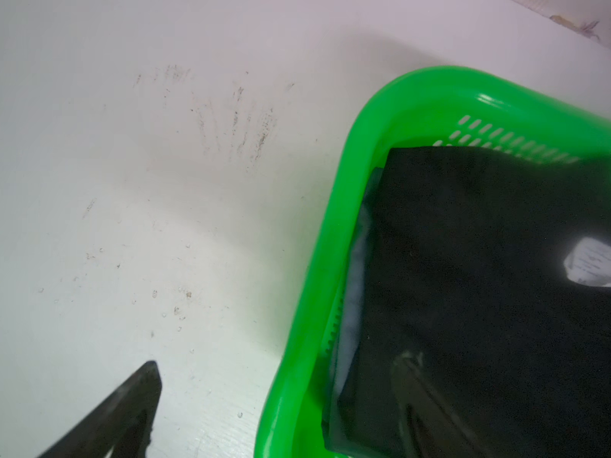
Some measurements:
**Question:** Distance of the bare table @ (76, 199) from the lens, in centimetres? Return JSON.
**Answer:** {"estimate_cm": 19.8}

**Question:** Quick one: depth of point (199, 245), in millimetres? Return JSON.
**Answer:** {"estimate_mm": 210}

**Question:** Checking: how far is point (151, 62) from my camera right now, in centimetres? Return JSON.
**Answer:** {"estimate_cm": 22.2}

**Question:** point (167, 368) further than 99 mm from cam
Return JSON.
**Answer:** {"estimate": true}

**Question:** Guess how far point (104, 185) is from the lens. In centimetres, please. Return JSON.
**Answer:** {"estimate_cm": 20.3}

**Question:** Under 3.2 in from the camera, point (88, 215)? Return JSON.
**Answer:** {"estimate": false}

